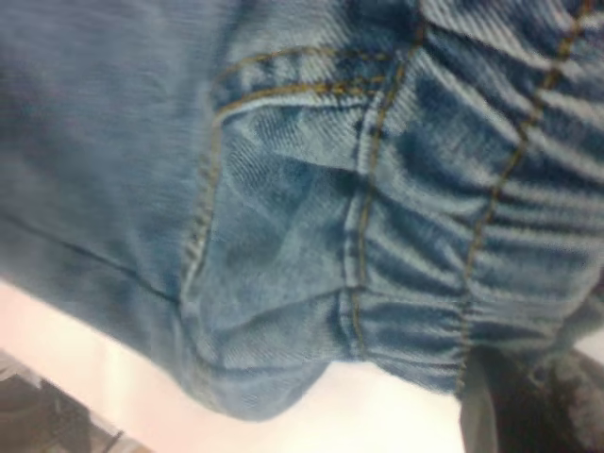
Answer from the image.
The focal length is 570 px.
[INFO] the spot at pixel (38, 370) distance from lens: 37.4 cm
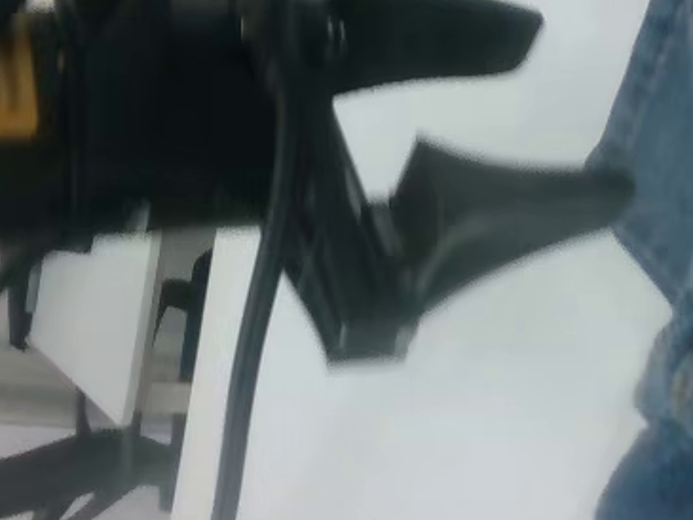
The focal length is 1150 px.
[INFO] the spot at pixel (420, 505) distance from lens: 63.4 cm
